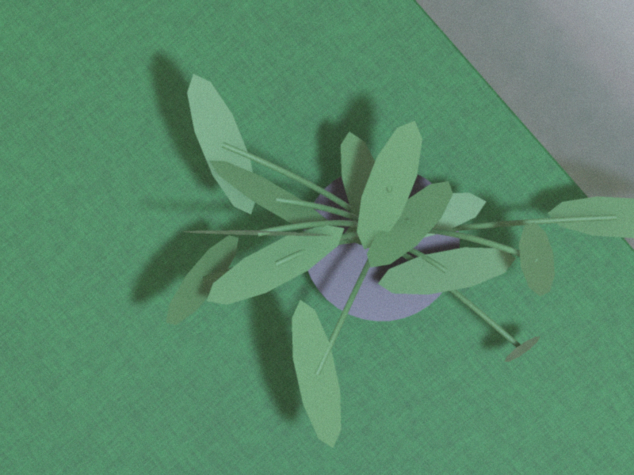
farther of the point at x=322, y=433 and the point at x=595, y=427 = The point at x=595, y=427.
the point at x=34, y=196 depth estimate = 2.03 m.
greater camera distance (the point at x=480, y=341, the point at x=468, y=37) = The point at x=468, y=37.
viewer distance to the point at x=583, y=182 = 2.56 m.
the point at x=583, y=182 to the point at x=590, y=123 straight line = 0.26 m.
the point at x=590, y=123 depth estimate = 2.30 m.
